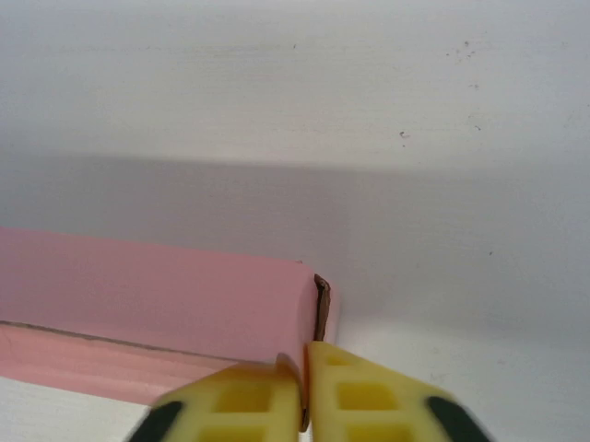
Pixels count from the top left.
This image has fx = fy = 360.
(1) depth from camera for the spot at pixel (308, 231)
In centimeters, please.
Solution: 21 cm
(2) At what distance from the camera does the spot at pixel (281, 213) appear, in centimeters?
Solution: 21 cm
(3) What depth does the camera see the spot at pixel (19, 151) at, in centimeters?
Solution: 25 cm
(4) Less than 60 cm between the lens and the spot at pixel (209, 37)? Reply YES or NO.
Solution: YES
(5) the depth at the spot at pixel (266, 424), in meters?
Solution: 0.06 m
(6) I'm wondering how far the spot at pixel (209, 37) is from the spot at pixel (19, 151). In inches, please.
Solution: 6 in
